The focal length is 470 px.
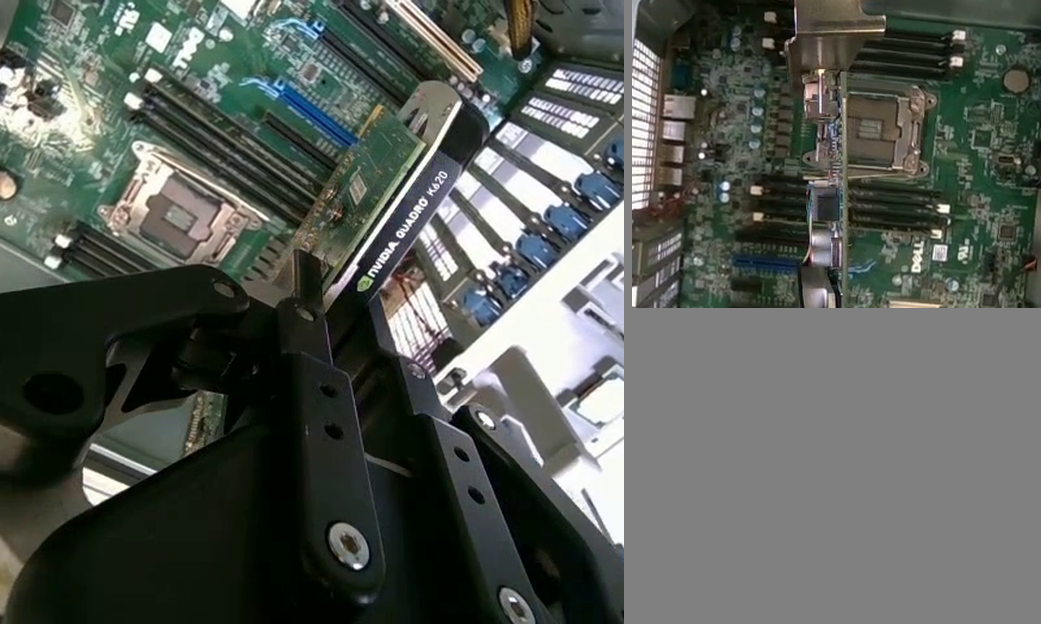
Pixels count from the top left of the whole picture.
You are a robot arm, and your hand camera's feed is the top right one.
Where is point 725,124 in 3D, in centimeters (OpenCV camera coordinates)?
(-9.0, -2.3, 37.7)

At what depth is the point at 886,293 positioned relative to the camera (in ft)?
1.27

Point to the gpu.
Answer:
(824, 202)

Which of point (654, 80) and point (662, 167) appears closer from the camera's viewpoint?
point (654, 80)

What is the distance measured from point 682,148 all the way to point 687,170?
2.0 centimetres

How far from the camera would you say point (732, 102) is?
0.38 meters

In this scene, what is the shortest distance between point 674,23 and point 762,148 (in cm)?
11.6

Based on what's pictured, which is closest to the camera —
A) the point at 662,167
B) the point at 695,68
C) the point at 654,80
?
the point at 654,80

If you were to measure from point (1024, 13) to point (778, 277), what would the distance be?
0.28 meters

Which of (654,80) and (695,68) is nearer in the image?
(654,80)

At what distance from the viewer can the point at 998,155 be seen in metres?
0.40

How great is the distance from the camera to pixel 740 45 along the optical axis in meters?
0.38

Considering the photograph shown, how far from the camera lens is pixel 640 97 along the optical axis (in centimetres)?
30.4

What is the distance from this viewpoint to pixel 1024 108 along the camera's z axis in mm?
402

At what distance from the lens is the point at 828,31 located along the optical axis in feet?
0.48

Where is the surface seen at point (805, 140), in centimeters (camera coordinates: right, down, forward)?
(-2.6, -1.1, 38.2)

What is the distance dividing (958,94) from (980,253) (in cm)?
13.1

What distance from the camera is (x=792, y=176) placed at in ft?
1.24
